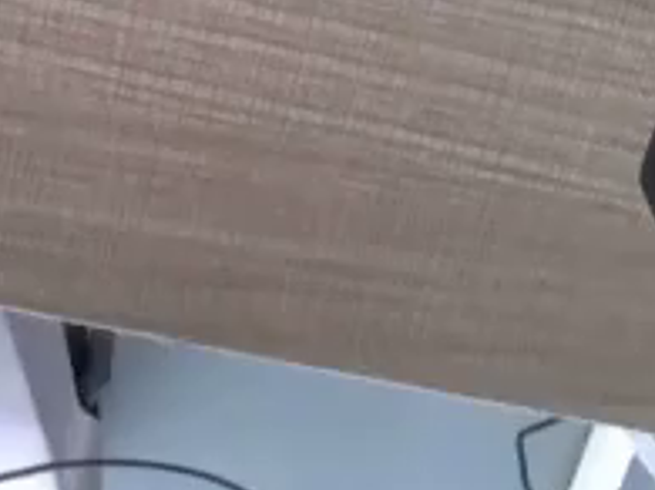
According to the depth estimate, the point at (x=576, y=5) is 25.6 centimeters from the camera.
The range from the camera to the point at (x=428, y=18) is 25.1 centimeters.
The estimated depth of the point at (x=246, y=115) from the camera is 25.1 centimeters.
